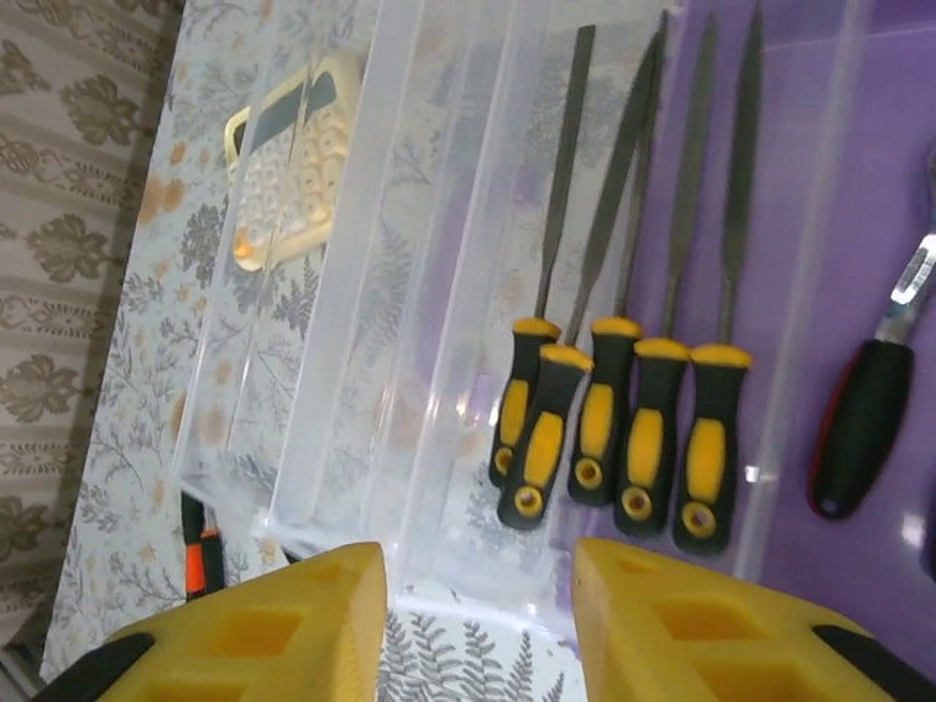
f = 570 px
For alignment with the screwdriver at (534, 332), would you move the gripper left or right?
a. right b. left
a
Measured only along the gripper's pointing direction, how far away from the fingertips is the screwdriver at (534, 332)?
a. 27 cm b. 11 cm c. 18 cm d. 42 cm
b
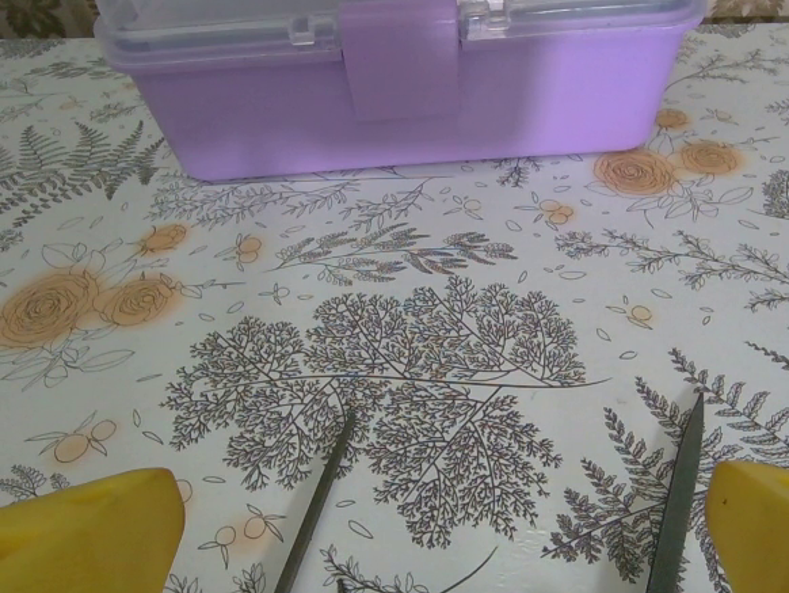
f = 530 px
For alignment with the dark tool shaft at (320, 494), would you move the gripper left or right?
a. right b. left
b
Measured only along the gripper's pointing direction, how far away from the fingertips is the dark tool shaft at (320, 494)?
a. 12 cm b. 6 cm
b
